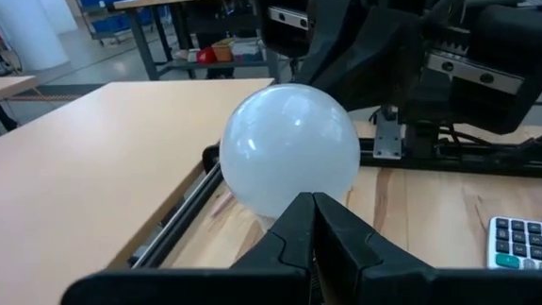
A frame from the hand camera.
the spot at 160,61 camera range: 2830 millimetres
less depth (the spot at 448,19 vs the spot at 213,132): the spot at 448,19
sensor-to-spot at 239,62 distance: 2337 millimetres
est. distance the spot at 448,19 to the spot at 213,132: 633 millimetres
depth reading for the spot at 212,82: 1126 millimetres
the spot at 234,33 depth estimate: 2626 millimetres
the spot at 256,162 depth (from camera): 113 millimetres
